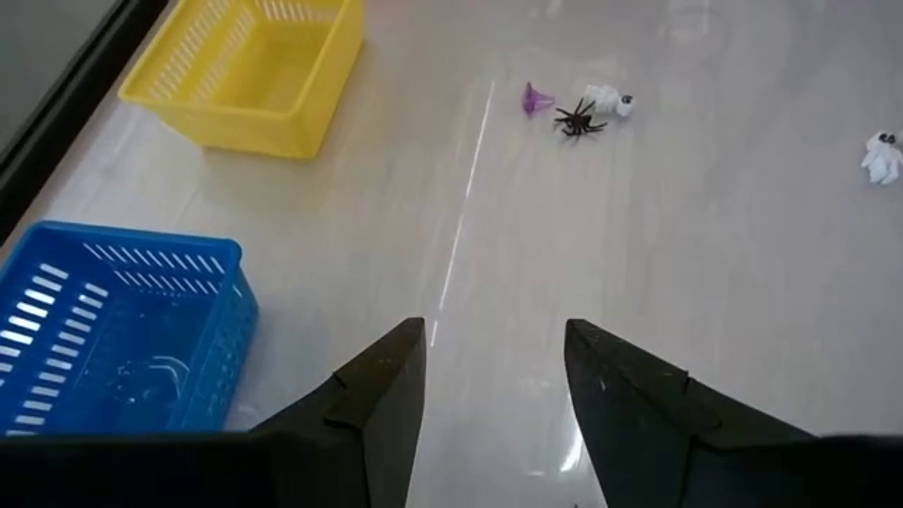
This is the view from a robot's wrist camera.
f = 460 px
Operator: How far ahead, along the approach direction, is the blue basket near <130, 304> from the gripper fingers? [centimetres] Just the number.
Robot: 14.3
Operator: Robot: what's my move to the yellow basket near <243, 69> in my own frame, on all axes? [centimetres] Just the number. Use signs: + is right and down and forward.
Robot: (-17.2, -7.3, 27.4)
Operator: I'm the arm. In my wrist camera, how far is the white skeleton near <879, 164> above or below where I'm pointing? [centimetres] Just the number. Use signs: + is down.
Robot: -1.4
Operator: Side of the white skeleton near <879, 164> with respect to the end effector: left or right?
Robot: right
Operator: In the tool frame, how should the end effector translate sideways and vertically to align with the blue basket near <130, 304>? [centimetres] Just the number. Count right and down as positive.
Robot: (-20.2, 6.0)
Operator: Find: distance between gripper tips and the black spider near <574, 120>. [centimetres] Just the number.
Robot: 24.2
